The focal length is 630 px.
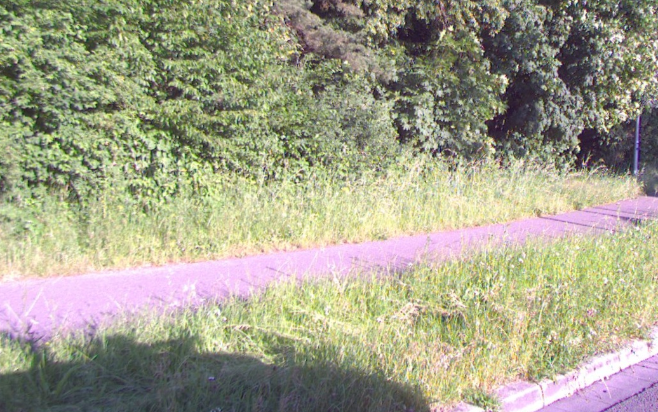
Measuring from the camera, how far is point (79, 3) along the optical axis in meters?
8.56

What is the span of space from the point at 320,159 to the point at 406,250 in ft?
9.00

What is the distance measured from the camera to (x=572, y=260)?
19.5 ft

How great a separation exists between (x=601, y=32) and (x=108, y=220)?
45.7 ft

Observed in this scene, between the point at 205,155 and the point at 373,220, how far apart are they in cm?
275

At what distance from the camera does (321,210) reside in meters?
9.73

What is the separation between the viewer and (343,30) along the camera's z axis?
15827 millimetres

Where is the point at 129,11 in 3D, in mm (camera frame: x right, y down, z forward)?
(-2769, -2610, 8903)

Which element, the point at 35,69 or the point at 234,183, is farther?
the point at 234,183

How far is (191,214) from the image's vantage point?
879 cm

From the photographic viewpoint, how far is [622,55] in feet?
52.6

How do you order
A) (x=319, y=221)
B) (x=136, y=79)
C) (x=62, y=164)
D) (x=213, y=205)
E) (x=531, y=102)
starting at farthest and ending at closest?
1. (x=531, y=102)
2. (x=136, y=79)
3. (x=319, y=221)
4. (x=213, y=205)
5. (x=62, y=164)

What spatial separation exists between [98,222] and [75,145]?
37.3 inches

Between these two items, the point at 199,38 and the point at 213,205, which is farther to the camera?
the point at 199,38

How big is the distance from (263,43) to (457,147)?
7049 mm

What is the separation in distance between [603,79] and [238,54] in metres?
12.1

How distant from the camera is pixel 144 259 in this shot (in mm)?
7270

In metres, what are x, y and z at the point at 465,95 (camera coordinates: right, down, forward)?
(3.33, -2.61, 15.09)

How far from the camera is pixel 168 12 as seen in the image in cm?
908

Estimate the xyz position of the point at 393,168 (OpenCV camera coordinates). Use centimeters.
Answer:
(125, -69, 1203)

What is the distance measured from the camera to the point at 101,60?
825 cm

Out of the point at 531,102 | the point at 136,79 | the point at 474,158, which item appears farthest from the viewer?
the point at 531,102

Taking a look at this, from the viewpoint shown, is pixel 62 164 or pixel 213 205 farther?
pixel 213 205
